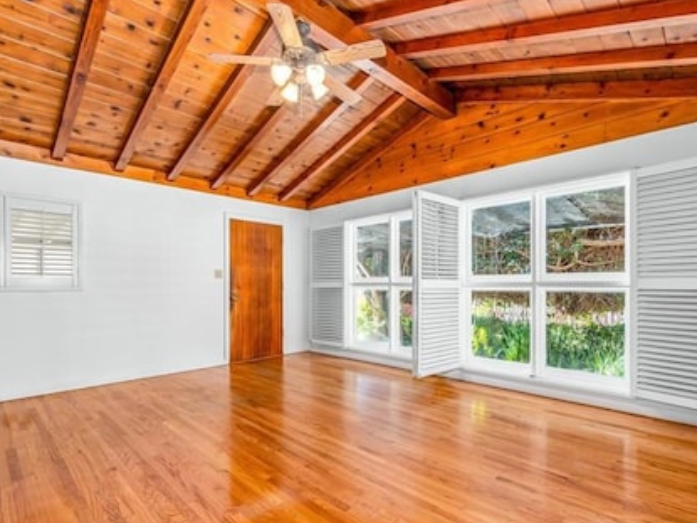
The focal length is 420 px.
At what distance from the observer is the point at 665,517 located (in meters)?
2.08

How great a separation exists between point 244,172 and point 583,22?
13.5ft

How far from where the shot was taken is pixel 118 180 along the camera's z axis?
16.1 ft

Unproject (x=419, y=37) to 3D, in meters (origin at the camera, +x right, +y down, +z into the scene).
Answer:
(0.60, -1.92, 3.69)

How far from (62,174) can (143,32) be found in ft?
7.00

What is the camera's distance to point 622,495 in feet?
7.49

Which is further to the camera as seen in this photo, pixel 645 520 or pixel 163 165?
pixel 163 165

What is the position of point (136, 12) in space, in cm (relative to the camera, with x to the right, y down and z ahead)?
(-156, -182, 307)

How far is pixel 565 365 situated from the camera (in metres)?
4.11

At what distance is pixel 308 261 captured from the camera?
693 centimetres

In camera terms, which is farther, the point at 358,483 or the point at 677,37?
the point at 677,37

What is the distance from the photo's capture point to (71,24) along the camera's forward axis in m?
3.05

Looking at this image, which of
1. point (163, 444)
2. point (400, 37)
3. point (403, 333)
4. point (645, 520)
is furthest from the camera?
point (403, 333)

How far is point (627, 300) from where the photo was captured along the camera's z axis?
3.68 meters

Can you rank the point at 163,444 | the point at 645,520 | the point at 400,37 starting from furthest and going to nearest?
the point at 400,37, the point at 163,444, the point at 645,520

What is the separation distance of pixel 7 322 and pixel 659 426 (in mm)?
5936

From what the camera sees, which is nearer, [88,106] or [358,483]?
[358,483]

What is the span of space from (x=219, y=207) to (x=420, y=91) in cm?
312

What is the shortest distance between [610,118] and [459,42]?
157 centimetres

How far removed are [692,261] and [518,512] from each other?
8.08 ft

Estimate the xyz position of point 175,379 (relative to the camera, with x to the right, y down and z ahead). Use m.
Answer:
(-2.09, 1.42, 4.89)

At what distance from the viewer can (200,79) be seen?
3.89 metres

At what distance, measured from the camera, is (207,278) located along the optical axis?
5666 millimetres
